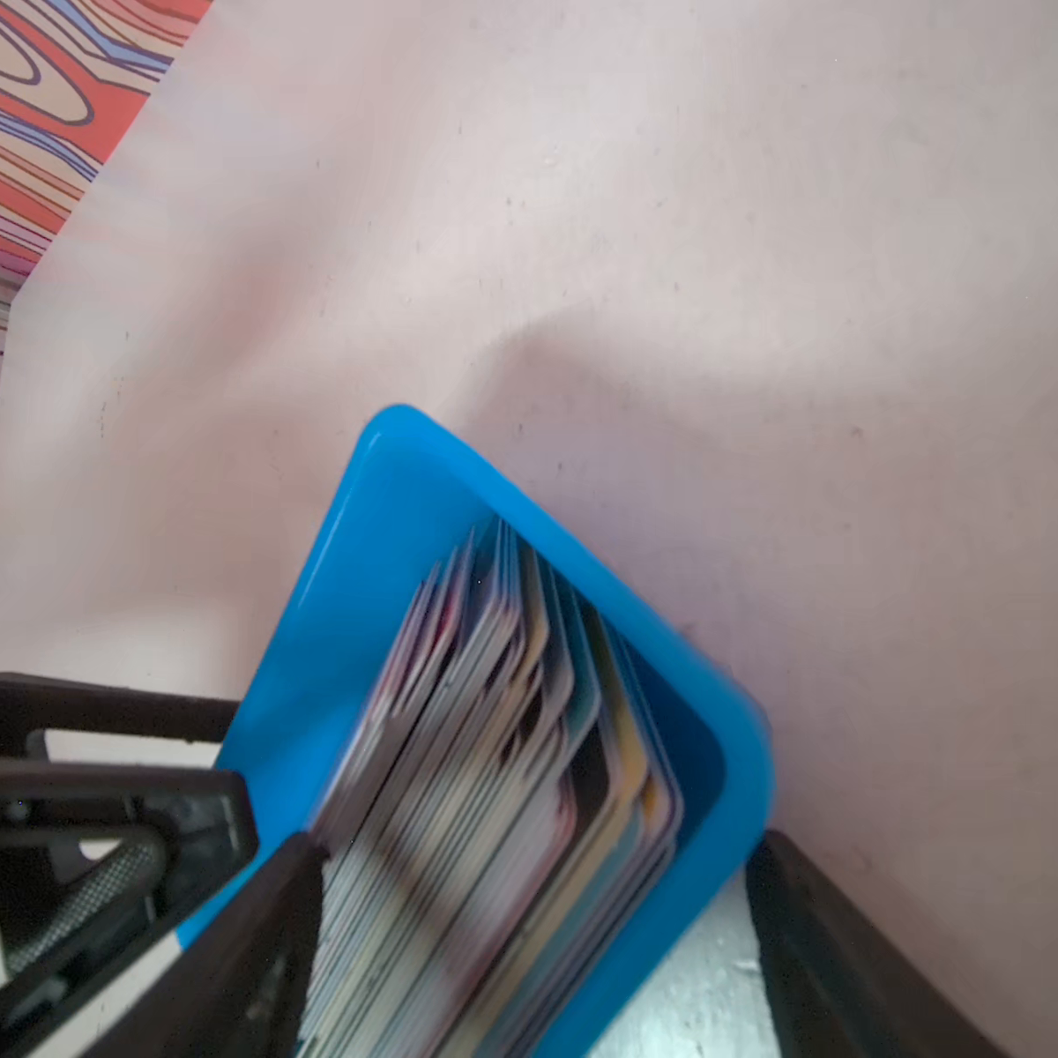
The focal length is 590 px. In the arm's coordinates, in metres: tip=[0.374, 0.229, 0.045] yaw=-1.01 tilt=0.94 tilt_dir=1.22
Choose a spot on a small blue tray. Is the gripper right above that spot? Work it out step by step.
Small blue tray: at (337, 643)
Where the gripper would land: (520, 865)
Offset right in the picture ≈ -0.063 m
Offset up in the picture ≈ 0.035 m
Picture right, in the arm's axes = (cos(yaw), sin(yaw)) = (cos(-1.01), sin(-1.01)) = (0.532, -0.847)
Picture up, in the arm's axes = (-sin(yaw), cos(yaw)) = (0.847, 0.532)
Move = offset right · picture right + offset up · picture up = -0.063 · (0.532, -0.847) + 0.035 · (0.847, 0.532) = (-0.004, 0.072) m
Goal = tip + move = (0.374, 0.229) + (-0.004, 0.072) = (0.370, 0.301) m
Distance to move = √((-0.004)² + 0.072²) = 0.072 m
Lined up (within 0.02 m)? 0.072 ≥ 0.02, so no
